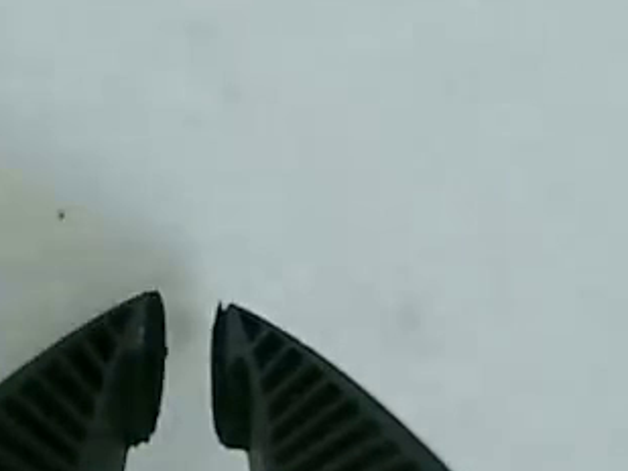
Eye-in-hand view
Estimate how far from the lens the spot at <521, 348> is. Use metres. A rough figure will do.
0.19m

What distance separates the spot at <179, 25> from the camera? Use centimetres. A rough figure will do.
15cm

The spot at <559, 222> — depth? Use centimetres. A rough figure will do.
19cm

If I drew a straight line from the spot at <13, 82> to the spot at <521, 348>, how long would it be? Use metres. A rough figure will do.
0.11m

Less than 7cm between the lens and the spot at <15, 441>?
Nope

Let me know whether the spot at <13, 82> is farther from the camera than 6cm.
Yep

